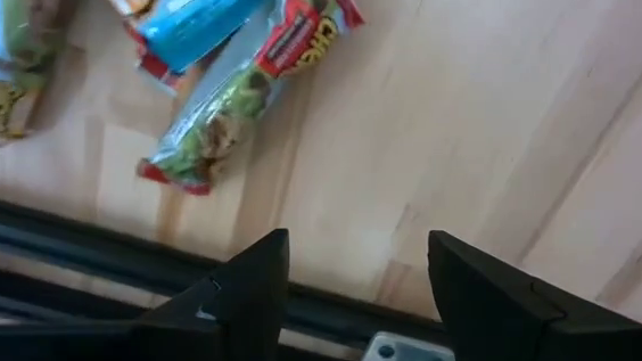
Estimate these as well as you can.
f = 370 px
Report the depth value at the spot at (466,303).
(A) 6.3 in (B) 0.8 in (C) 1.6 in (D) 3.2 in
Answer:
D
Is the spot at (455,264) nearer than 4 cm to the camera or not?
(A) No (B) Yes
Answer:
A
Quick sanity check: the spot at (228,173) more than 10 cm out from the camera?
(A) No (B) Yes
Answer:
B
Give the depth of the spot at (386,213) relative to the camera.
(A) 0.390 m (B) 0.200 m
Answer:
B
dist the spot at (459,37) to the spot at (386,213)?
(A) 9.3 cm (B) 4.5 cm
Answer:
A
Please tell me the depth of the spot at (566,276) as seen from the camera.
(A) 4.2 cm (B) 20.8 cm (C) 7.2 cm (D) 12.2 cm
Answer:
B
